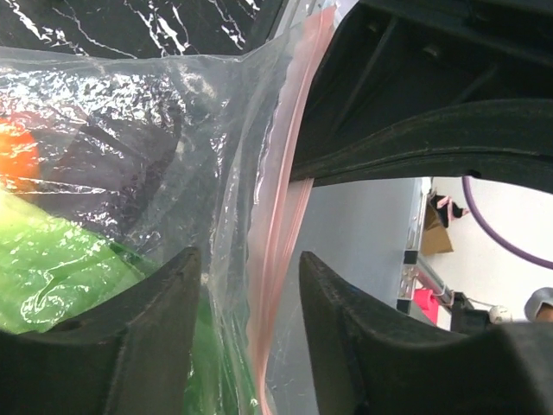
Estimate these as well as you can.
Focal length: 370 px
1. From this vantage point, how far off is pixel (546, 297)?
33.0in
2. how far away is pixel (421, 263) from the camera in this shot
31.8in
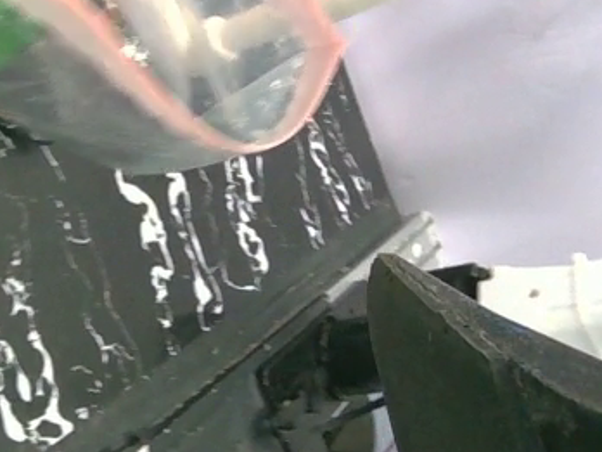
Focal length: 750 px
3. From this vantage point, how far off is pixel (303, 324)?
24.5in
4. how far away is pixel (485, 380) from the camera in this shot
3.7in
